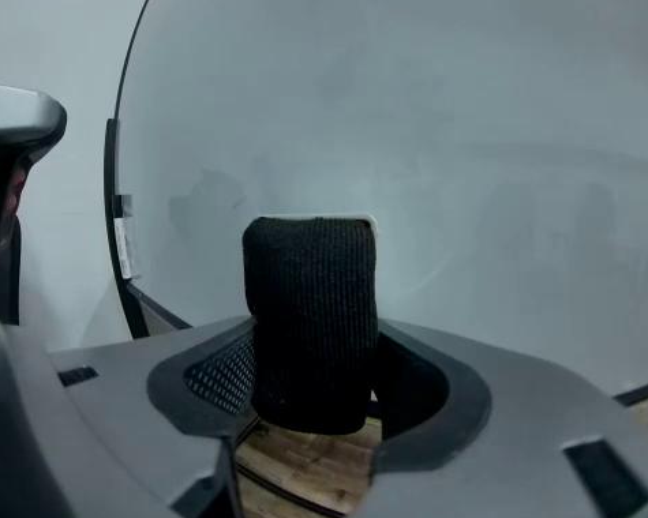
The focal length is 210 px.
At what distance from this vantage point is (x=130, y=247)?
10.19 inches

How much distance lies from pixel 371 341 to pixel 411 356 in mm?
22

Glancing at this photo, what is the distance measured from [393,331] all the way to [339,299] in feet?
0.11

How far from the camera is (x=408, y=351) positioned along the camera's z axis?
80 millimetres

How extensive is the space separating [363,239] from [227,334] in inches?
2.98

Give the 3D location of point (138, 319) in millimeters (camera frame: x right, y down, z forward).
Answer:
(-400, 149, 359)

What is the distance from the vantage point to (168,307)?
231 millimetres

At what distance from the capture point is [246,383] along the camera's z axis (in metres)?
0.10

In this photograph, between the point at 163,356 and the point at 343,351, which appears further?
the point at 343,351

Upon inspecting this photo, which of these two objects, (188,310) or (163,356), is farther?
(188,310)

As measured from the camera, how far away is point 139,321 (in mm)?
362

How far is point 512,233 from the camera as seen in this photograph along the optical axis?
8.8 centimetres

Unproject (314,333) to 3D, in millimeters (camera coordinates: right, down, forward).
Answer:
(-4, 34, 94)

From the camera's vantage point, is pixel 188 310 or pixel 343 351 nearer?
pixel 343 351

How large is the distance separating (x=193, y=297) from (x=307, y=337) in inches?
6.50

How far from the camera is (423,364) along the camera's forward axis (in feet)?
0.23

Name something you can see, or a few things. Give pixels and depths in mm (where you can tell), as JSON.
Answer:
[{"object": "pale whiteboard", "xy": [501, 151]}, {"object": "cloth", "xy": [311, 323], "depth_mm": 93}]

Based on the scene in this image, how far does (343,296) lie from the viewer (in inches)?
3.58
